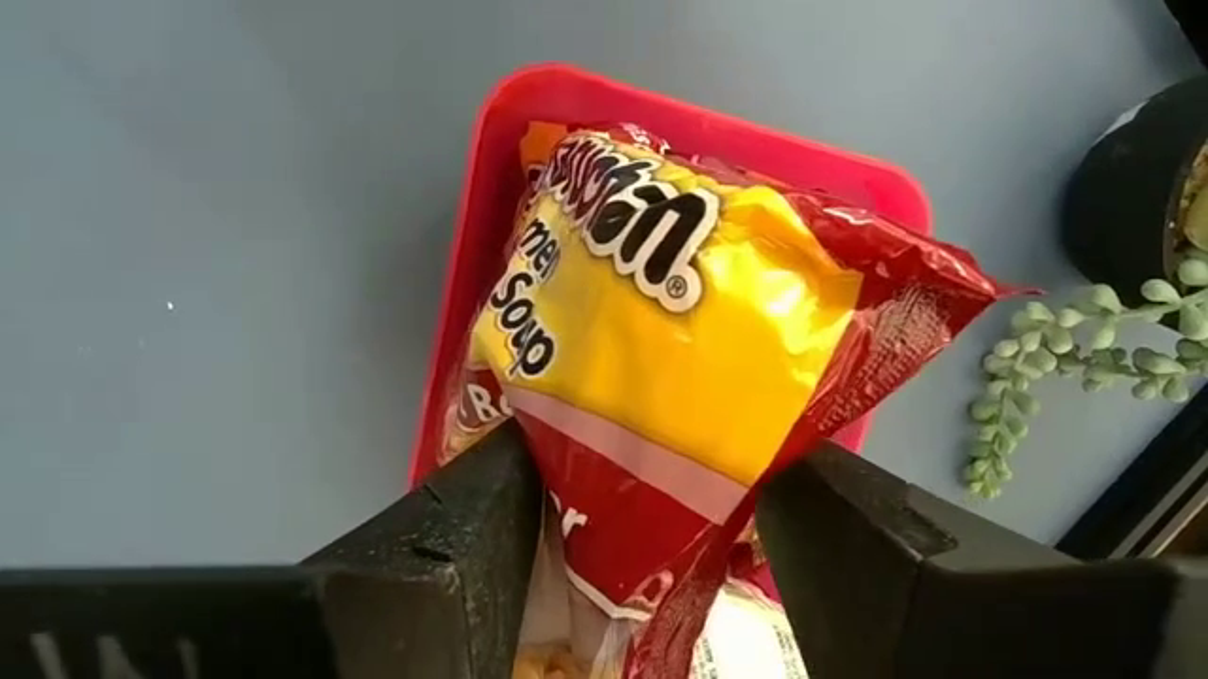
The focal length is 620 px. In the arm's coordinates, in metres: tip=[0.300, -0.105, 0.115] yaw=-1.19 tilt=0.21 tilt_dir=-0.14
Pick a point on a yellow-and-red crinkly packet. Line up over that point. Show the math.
Yellow-and-red crinkly packet: pixel (659, 323)
Spot straight below the gripper: (658, 443)
Offset right in the picture ≈ -0.007 m
Offset up in the picture ≈ 0.026 m
Picture right, in the arm's axes = (cos(yaw), sin(yaw)) = (cos(-1.19), sin(-1.19)) = (0.372, -0.928)
Picture up, in the arm's axes = (-sin(yaw), cos(yaw)) = (0.928, 0.372)
Move = offset right × picture right + offset up × picture up = -0.007 × (0.372, -0.928) + 0.026 × (0.928, 0.372) = (0.022, 0.016) m
Target = tip + move = (0.300, -0.105) + (0.022, 0.016) = (0.322, -0.089) m
Length of the move = √(0.022² + 0.016²) = 0.027 m
Lined up before the move (within 0.02 m)? 0.027 ≥ 0.02, so no
